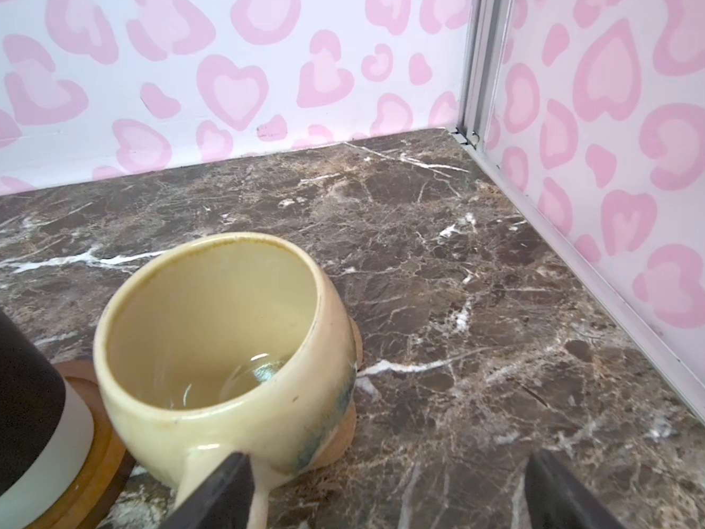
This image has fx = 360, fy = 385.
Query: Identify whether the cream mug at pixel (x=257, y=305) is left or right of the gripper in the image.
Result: left
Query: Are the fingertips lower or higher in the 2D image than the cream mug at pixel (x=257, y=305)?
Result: lower
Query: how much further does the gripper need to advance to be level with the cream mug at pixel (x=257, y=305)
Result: 4.0 inches
